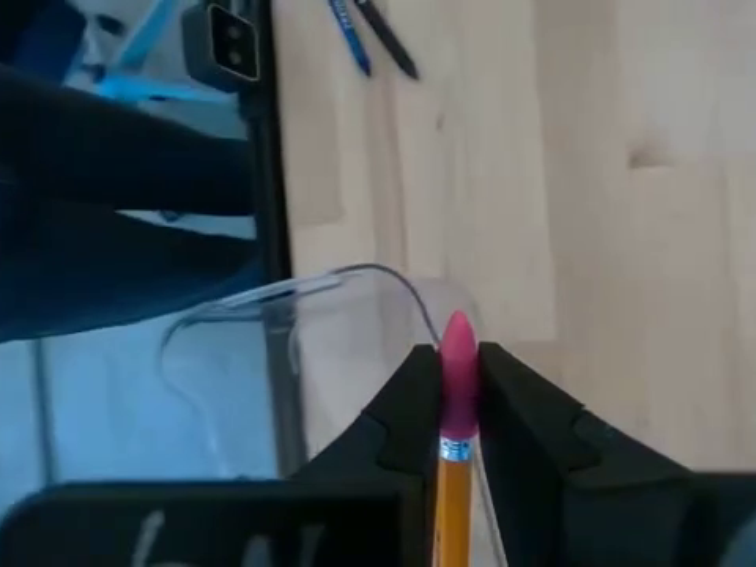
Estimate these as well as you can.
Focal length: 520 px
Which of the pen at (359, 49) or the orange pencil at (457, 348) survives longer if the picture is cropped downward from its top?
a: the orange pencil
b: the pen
a
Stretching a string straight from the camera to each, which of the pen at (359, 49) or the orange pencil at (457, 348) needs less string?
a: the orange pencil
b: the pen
a
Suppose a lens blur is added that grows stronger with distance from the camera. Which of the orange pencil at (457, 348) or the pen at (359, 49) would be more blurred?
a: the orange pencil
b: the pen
b
